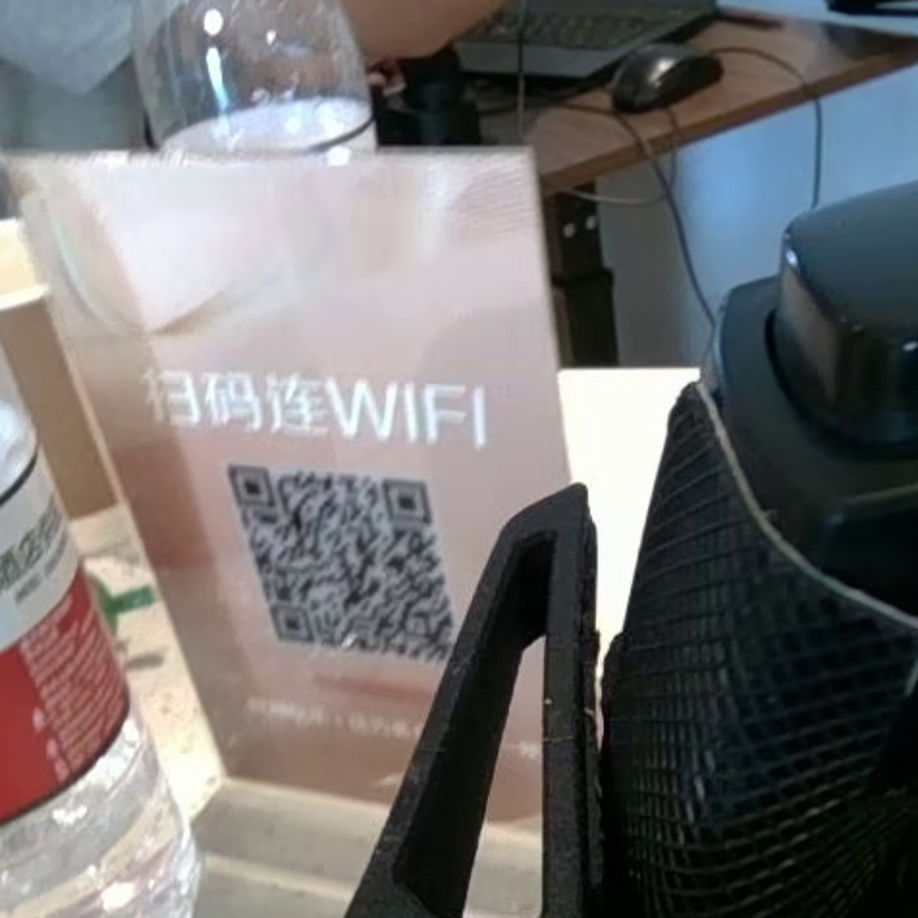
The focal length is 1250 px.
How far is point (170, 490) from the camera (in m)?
0.257
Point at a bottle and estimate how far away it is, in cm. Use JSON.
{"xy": [255, 80], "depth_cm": 34.8}
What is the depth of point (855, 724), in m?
0.081
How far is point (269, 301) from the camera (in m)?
0.222
